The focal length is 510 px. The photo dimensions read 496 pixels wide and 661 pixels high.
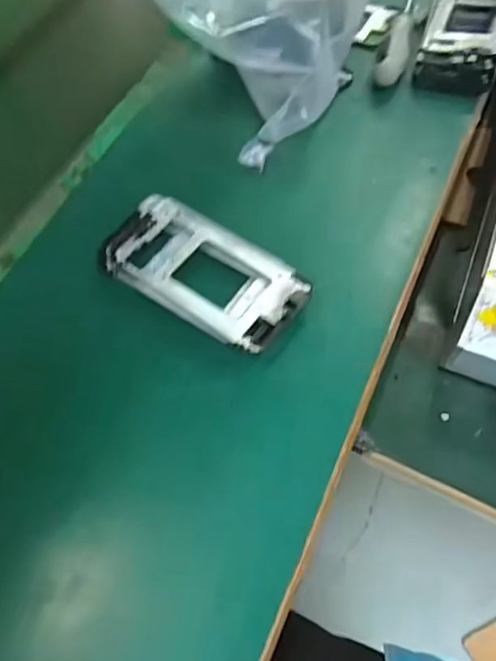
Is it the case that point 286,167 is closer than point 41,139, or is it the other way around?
point 286,167

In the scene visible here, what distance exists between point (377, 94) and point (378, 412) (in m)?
0.320

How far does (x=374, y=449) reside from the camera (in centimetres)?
48.2

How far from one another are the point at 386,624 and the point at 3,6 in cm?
122.8

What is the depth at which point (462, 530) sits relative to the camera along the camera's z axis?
0.983m

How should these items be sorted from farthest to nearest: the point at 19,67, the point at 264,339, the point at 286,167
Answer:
the point at 19,67 → the point at 286,167 → the point at 264,339

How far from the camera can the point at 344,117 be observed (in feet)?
1.648

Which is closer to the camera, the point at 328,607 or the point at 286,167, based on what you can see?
the point at 286,167

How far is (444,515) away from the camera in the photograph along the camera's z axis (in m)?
1.002

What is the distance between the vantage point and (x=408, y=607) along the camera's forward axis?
3.201 feet

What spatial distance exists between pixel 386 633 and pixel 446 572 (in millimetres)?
163

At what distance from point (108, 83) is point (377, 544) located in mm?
1005

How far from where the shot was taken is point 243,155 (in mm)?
464

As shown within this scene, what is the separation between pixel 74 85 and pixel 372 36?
0.526 m

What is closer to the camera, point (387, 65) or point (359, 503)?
point (387, 65)

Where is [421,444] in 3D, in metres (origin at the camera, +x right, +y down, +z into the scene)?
(0.166, 0.109, 0.487)

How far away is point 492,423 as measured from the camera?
49.1 cm

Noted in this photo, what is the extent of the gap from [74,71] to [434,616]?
1.171m

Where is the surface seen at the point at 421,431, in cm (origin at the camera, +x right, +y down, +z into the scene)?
(16.9, 9.8, 49.2)

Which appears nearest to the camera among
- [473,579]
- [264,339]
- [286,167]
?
[264,339]

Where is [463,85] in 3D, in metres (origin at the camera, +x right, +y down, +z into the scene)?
(0.209, -0.238, 0.492)

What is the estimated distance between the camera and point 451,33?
0.505 metres

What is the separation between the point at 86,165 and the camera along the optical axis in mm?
493
